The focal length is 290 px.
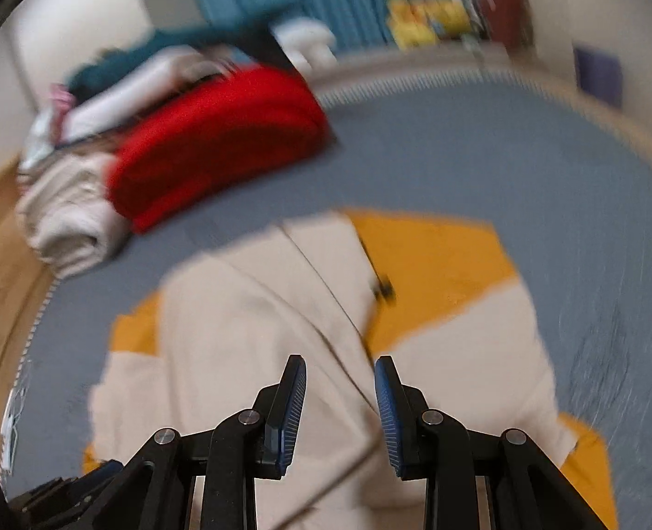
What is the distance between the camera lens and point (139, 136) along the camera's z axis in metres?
0.526

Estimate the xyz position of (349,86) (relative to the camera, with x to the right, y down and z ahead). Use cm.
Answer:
(7.9, -67.9, 92.3)

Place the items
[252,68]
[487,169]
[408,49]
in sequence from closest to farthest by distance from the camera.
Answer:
[487,169] → [252,68] → [408,49]

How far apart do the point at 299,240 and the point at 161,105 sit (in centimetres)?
57.7

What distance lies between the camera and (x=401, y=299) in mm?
255

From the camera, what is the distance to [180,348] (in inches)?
11.34

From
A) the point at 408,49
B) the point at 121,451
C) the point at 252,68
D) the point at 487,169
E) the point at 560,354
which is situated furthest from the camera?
the point at 408,49

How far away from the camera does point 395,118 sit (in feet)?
2.147

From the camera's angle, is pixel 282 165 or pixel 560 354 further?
pixel 282 165

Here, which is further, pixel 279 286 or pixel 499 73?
pixel 499 73

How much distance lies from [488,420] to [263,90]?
620 millimetres

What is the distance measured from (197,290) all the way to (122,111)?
0.611 metres

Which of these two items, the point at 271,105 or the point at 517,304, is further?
the point at 271,105

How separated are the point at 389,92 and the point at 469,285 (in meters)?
0.879

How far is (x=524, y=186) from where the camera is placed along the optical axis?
1.154ft

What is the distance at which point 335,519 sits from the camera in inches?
6.10

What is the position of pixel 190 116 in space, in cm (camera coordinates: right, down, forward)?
(-27.4, -30.3, 47.2)

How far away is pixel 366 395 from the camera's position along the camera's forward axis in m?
0.205

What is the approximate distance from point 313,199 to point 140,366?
0.379 metres

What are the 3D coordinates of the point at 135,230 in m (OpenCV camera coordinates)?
(-0.529, -0.107, 0.660)

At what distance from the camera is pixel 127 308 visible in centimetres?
47.0

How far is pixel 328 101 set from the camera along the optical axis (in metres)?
0.954

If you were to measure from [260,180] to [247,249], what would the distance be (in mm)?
333
